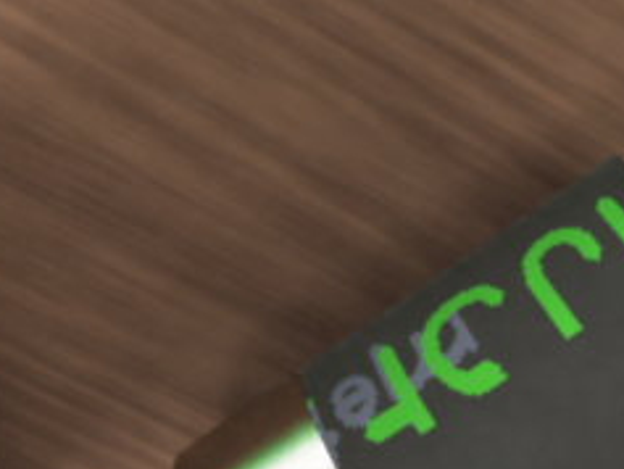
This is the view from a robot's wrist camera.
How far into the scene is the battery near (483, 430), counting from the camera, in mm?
111 millimeters.
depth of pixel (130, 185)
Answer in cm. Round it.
13 centimeters.
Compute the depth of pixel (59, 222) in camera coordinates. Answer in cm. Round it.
13 centimeters.
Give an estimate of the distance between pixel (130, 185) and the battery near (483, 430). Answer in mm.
50 millimeters.
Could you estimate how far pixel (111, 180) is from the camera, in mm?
131 millimeters.
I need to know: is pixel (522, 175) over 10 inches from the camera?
Nope.
